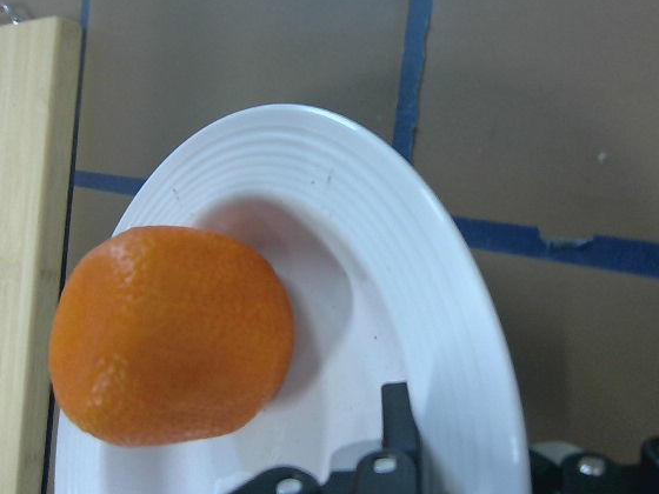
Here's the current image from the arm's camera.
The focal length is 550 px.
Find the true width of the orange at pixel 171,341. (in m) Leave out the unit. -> 0.076
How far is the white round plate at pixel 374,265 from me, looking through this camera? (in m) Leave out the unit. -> 0.139
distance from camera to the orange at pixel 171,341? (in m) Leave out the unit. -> 0.159
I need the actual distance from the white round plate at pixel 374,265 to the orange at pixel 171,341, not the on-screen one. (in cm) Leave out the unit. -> 6.6
